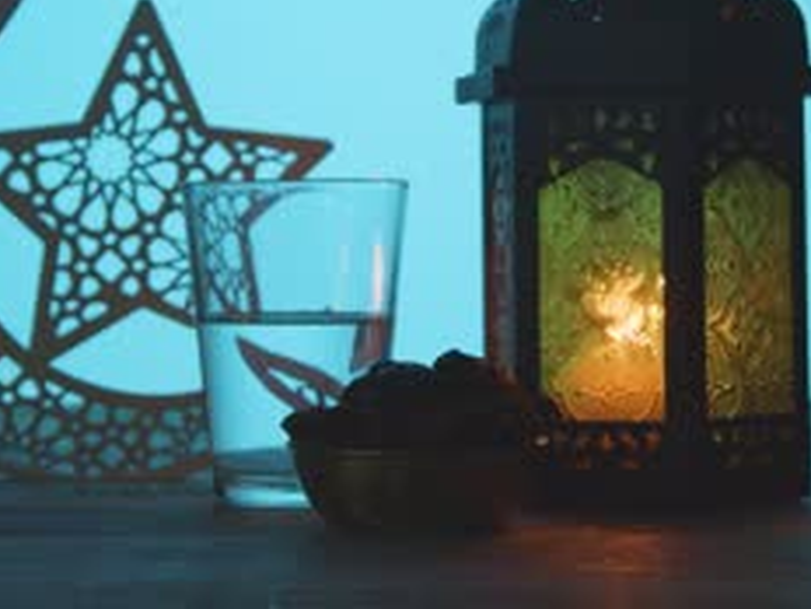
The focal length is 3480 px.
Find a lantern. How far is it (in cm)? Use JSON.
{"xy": [648, 190], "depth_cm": 112.5}
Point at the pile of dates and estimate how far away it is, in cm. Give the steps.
Pixel: (431, 407)
Opposite edges: (284, 421), (554, 404)
Apparent size = sqrt((554 - 284)^2 + (421 - 404)^2) = 271 px
True size ≈ 8.2 cm
Distance = focal length * true size / apparent size = 3480 * 8.2 / 271 = 105.3 cm
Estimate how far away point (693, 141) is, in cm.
112.1
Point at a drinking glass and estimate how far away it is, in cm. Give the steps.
Pixel: (288, 313)
Opposite edges: (239, 505), (323, 180)
Apparent size = sqrt((323 - 239)^2 + (505 - 180)^2) = 336 px
True size ≈ 10.8 cm
Distance = focal length * true size / apparent size = 3480 * 10.8 / 336 = 111.9 cm
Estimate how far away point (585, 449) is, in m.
1.123
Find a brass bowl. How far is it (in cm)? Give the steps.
Pixel: (410, 488)
Opposite edges: (298, 477), (522, 491)
Apparent size = sqrt((522 - 298)^2 + (491 - 477)^2) = 224 px
True size ≈ 6.8 cm
Distance = focal length * true size / apparent size = 3480 * 6.8 / 224 = 105.6 cm
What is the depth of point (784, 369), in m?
1.142
